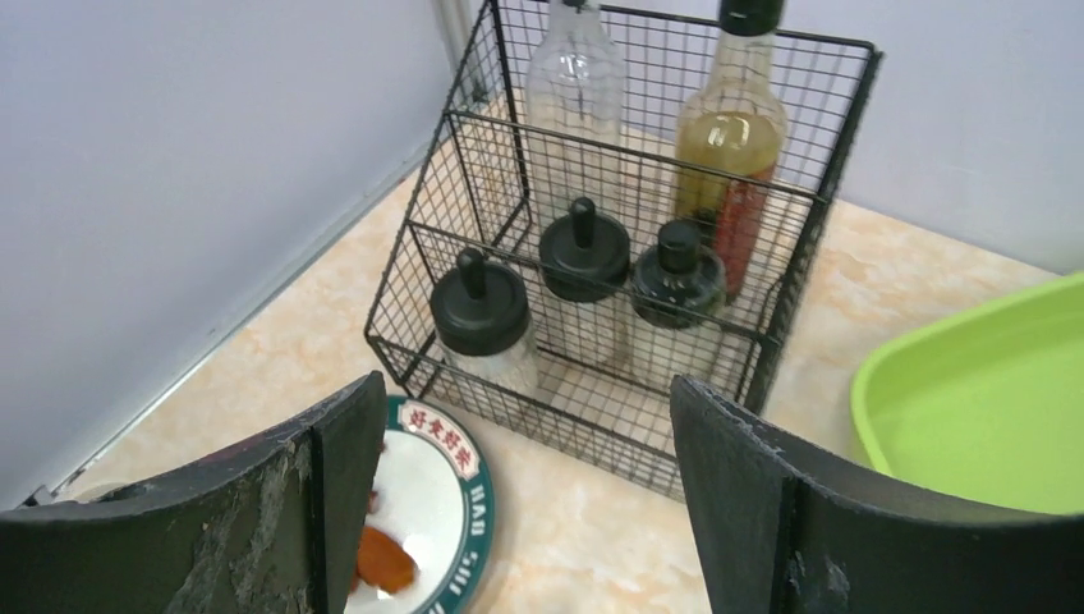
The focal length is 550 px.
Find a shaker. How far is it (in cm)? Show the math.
Location: (584, 243)
Edge pixels: (545, 281), (624, 281)
Apparent size = 624 - 545 = 79 px
Physical size ≈ 5.2 cm
Distance from the camera = focal length * physical size / apparent size = 550 * 5.2 / 79 = 36.2 cm
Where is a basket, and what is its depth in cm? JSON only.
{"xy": [592, 425], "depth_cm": 36.3}
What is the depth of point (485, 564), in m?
0.374
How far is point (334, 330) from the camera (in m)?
0.529
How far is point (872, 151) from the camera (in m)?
0.505
